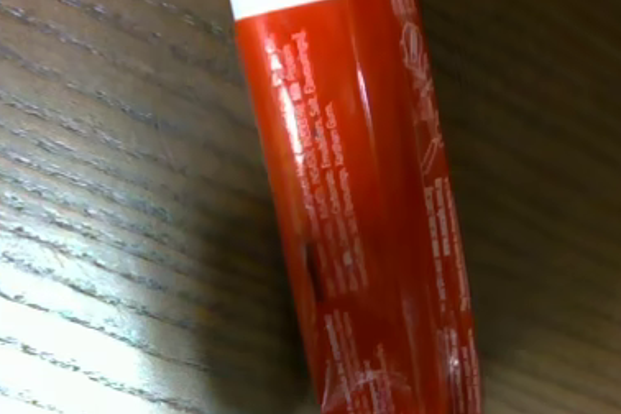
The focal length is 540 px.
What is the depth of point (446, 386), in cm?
9.2
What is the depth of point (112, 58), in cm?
8.0
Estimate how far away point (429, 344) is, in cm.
8.8
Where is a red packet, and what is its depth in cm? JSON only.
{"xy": [331, 35], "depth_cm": 7.3}
